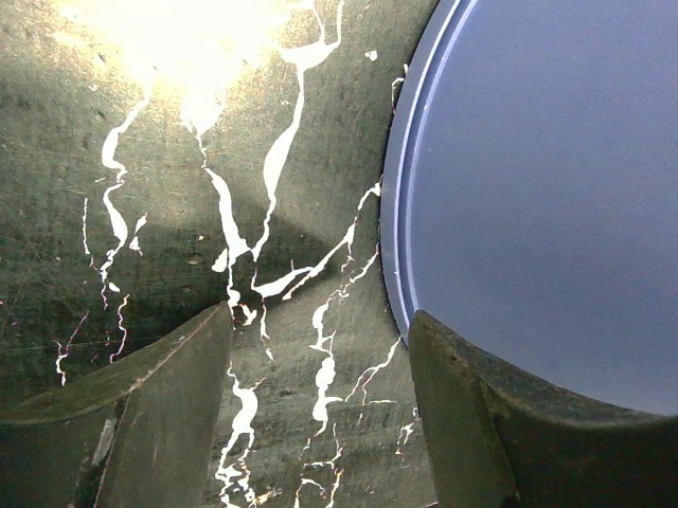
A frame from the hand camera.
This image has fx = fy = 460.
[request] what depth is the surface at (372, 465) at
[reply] Its depth is about 21.1cm.
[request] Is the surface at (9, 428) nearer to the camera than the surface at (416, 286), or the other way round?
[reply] It looks like the surface at (9, 428) is nearer.
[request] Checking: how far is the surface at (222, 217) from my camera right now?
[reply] Roughly 14.0cm from the viewpoint.
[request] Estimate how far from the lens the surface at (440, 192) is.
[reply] Somewhere near 16.3cm.
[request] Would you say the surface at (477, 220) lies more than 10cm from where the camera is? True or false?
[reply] true
